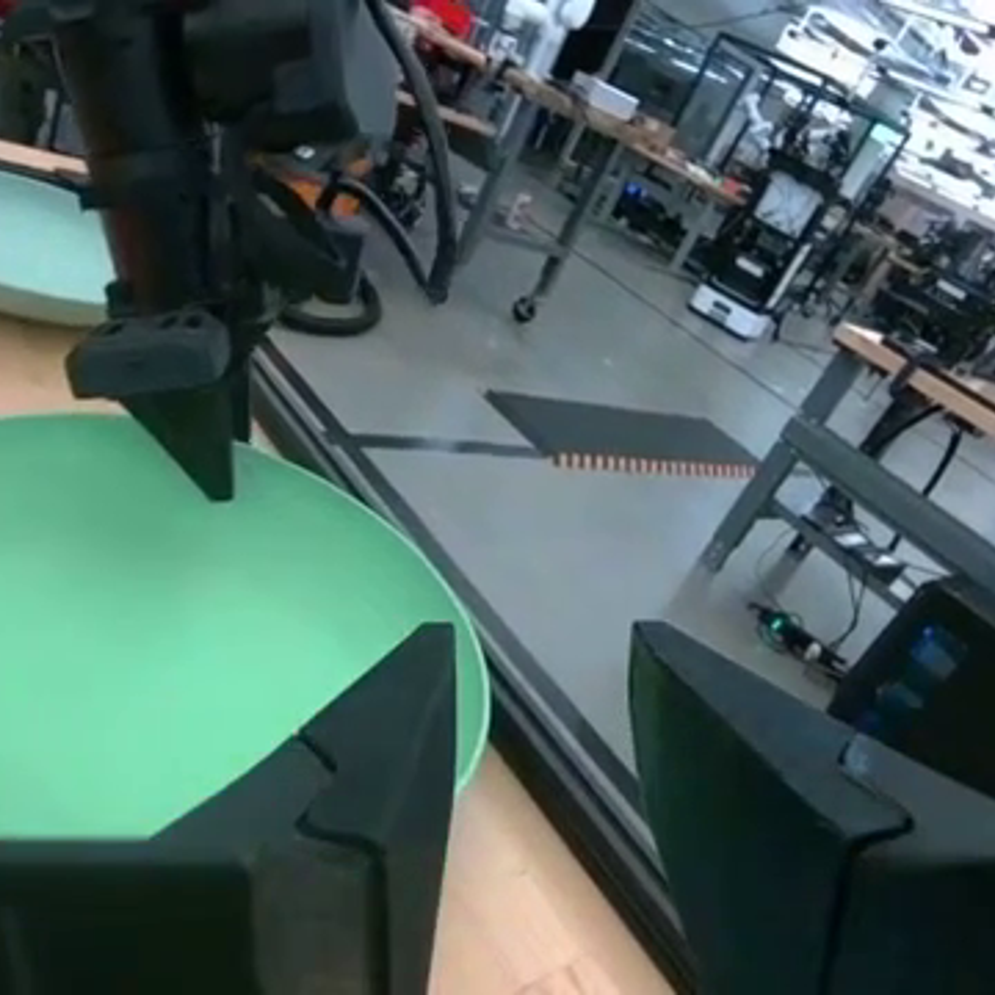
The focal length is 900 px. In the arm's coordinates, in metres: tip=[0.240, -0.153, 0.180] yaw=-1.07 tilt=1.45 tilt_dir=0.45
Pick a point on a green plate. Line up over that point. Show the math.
Green plate: at (89, 637)
Going straight down, the gripper lands: below the picture
Error right in the picture ≈ -0.082 m
Error up in the picture ≈ 0.200 m
Picture right, in the arm's axes = (cos(yaw), sin(yaw)) = (cos(-1.07), sin(-1.07)) = (0.480, -0.877)
Picture up, in the arm's axes = (-sin(yaw), cos(yaw)) = (0.877, 0.480)
Move = error right × picture right + error up × picture up = -0.082 × (0.480, -0.877) + 0.200 × (0.877, 0.480) = (0.136, 0.168) m
New position = tip + move = (0.240, -0.153) + (0.136, 0.168) = (0.376, 0.015) m
Distance to move = √(0.136² + 0.168²) = 0.216 m
Lined up before the move (within 0.02 m)? 0.216 ≥ 0.02, so no
